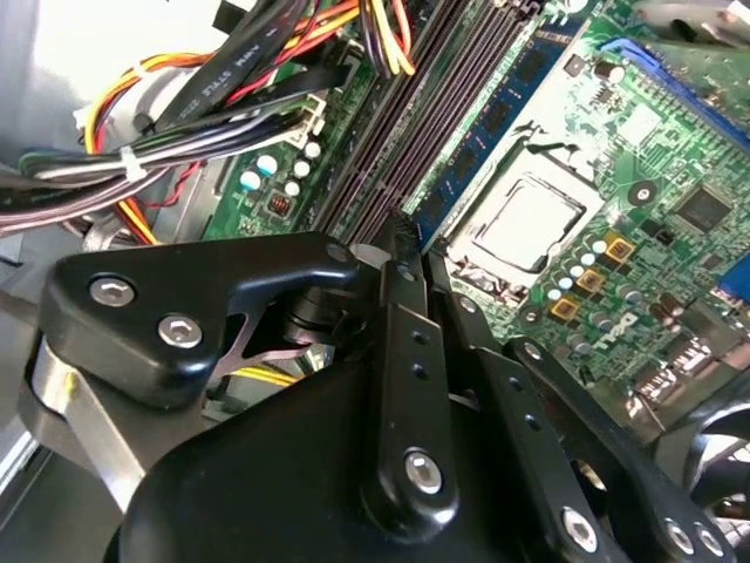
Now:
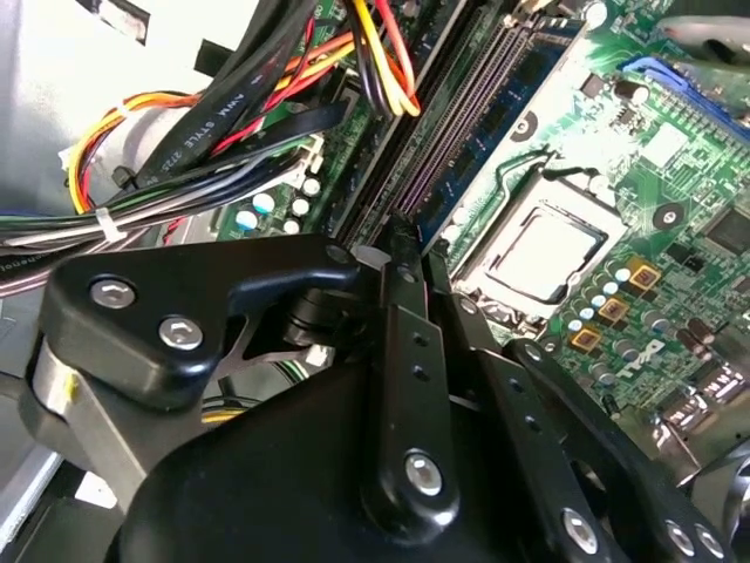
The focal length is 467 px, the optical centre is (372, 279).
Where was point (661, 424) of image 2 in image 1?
[634, 396]
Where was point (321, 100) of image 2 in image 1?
[325, 65]
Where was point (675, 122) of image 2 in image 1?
[649, 103]
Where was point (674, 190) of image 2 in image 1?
[648, 168]
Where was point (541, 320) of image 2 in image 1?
[524, 289]
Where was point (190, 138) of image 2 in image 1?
[207, 87]
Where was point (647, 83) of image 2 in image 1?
[624, 65]
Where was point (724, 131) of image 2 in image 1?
[694, 114]
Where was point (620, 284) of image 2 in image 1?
[597, 256]
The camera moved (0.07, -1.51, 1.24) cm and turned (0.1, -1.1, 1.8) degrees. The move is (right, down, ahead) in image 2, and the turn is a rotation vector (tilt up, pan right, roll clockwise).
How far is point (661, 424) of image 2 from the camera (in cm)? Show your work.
In image 1: (634, 396)
Lens distortion: small
With the camera's turn undone = (634, 396) rotated by (-0.1, 1.1, -1.8) degrees = (650, 390)
Disparity in y = 390 - 424 = -34 px
Pixels from centre = 390 - 279 = 111 px
Depth = (focal length * move down - pixels from centre * move ahead) / disparity = (467 * (-1.51) - 111 * 1.24) / (-34) = (-705.17 - 137.64) / (-34) = -842.81 / (-34) = 24.8 cm
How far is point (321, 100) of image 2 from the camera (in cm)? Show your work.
In image 1: (325, 65)
Lens distortion: small
With the camera's turn undone = (325, 65) rotated by (-0.1, 1.1, -1.8) degrees = (327, 68)
Disparity in y = 68 - 100 = -32 px
Pixels from centre = 68 - 279 = -211 px
Depth = (focal length * move down - pixels from centre * move ahead) / disparity = (467 * (-1.51) - (-211) * 1.24) / (-32) = (-705.17 - (-261.64)) / (-32) = -443.53 / (-32) = 13.9 cm
